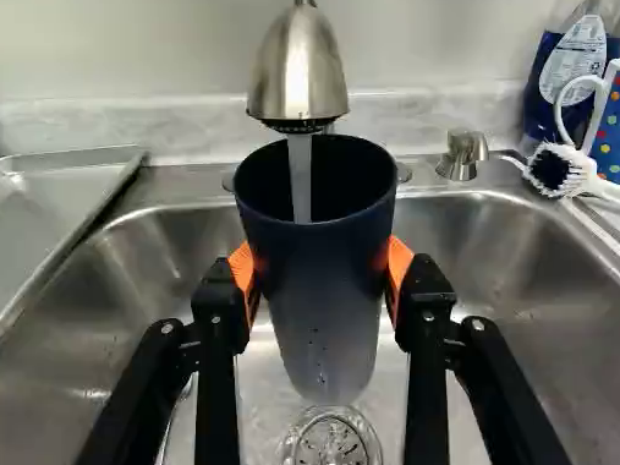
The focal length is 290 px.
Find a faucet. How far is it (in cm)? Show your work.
Position in the image: (467, 146)
Edge pixels: (456, 180), (473, 131)
Apparent span = √((473 - 456)² + (180 - 131)²) = 52 px
Real span ≈ 6.6 cm
Distance from the camera = focal length × real span / apparent span = 290 × 6.6 / 52 = 36.8 cm
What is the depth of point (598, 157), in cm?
34.8
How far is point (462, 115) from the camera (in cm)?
45.1
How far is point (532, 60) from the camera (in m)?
0.43
